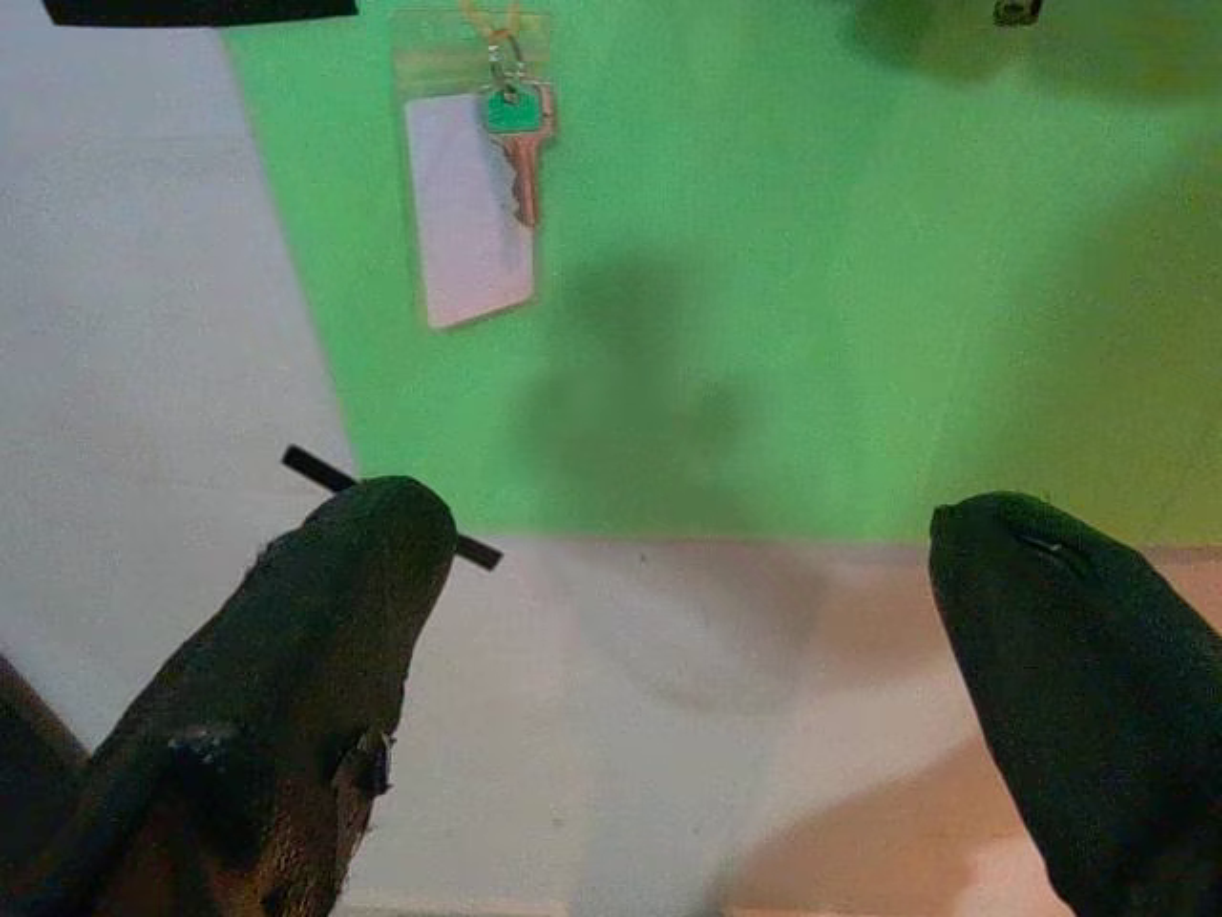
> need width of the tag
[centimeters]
3.7
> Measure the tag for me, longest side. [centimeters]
7.7
